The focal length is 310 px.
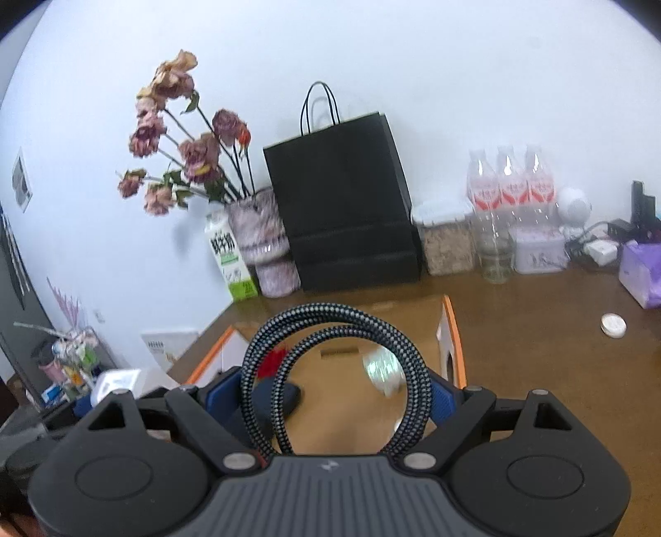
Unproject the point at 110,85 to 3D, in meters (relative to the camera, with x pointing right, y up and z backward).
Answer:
(-0.749, 0.722, -0.641)

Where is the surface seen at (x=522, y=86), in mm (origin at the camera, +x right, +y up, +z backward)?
(384, 426, -413)

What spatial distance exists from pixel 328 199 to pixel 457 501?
1.884 feet

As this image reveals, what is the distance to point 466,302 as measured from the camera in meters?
0.473

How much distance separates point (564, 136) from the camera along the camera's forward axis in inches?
16.99

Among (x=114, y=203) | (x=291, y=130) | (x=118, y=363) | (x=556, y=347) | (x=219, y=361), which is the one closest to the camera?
(x=556, y=347)

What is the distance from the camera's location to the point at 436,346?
400mm

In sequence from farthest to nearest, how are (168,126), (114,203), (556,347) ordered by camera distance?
(114,203), (168,126), (556,347)

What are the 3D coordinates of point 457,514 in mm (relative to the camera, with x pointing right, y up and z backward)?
(21, -37, -39)

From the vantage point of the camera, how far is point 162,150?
0.730 metres

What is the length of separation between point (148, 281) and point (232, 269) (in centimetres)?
54.9

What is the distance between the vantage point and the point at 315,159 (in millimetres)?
538

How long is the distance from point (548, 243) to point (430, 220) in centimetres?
23.0

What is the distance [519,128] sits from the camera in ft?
1.524

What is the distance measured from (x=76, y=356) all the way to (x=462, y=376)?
187.4cm

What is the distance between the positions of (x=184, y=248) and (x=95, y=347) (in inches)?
46.37

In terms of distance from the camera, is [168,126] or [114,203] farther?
[114,203]

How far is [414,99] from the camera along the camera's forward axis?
1.672 ft

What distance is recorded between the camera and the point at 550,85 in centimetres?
38.6

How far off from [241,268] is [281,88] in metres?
0.447

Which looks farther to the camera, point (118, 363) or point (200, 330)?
point (118, 363)

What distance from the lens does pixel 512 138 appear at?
18.94 inches

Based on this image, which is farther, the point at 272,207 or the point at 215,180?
the point at 272,207
